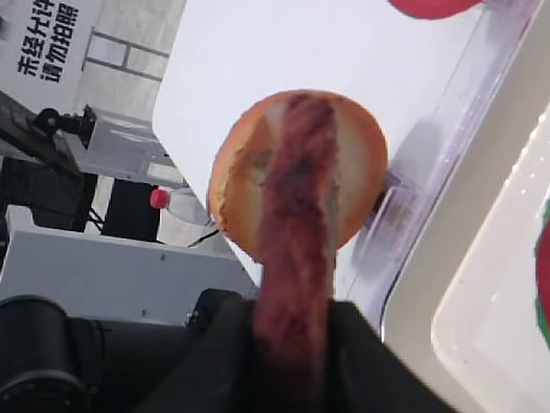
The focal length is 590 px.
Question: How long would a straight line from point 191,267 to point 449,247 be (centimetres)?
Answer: 81.6 cm

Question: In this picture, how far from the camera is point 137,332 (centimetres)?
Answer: 41.8 cm

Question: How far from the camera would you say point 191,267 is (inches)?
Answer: 41.2 in

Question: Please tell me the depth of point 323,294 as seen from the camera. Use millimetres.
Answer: 95 mm

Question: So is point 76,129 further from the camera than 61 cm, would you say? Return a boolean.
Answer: true

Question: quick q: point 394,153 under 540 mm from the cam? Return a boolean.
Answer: true

